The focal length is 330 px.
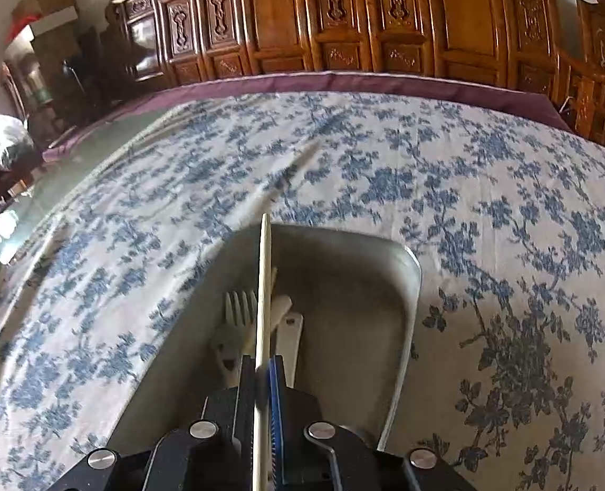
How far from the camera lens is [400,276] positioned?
0.623 ft

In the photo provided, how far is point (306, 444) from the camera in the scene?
0.07m

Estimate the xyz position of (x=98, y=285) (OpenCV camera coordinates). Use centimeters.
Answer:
(-19.9, 3.5, 27.2)

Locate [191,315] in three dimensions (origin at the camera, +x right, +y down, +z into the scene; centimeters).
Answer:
(-6.3, 3.9, 17.4)

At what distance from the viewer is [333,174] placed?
34.3cm

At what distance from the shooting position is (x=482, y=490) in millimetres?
120

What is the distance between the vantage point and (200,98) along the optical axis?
1067 millimetres

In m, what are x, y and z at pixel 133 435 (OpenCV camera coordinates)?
(-0.086, 0.097, 0.130)

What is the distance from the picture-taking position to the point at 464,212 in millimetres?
278

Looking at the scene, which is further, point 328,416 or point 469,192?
point 469,192

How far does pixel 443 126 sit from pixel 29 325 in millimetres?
571

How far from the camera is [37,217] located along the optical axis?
0.42 m

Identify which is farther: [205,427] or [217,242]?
[217,242]

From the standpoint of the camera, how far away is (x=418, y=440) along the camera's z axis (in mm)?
150

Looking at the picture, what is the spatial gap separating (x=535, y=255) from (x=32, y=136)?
5.966 feet

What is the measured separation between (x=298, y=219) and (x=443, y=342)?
0.16m

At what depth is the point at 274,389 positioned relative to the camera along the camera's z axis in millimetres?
94

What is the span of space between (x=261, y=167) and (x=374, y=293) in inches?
8.83

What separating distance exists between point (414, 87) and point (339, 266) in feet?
2.85

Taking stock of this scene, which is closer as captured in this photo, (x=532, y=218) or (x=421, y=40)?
(x=532, y=218)

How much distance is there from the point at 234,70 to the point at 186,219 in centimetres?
115.5

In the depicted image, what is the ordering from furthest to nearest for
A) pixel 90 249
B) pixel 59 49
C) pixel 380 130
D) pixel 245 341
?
1. pixel 59 49
2. pixel 380 130
3. pixel 90 249
4. pixel 245 341

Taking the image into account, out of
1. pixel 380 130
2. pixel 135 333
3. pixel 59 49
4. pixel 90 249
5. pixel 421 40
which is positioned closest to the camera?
pixel 135 333
